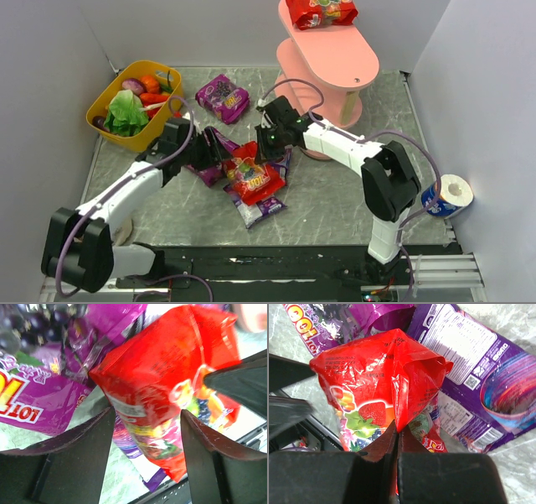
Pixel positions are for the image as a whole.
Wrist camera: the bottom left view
Comparing the red bag near (160, 369) with the purple bag near (43, 383), the fingertips are nearer to the red bag.
